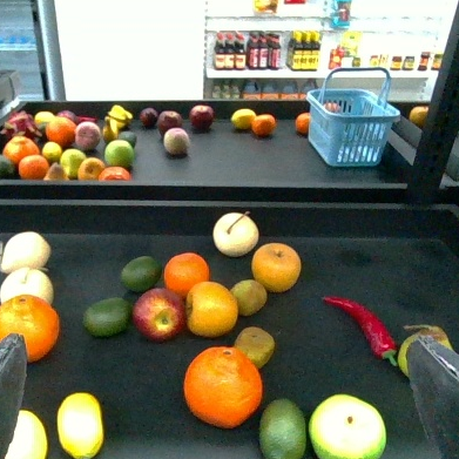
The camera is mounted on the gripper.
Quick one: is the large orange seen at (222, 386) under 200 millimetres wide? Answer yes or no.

Yes.

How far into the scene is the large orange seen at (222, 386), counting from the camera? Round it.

Its depth is about 57 centimetres.

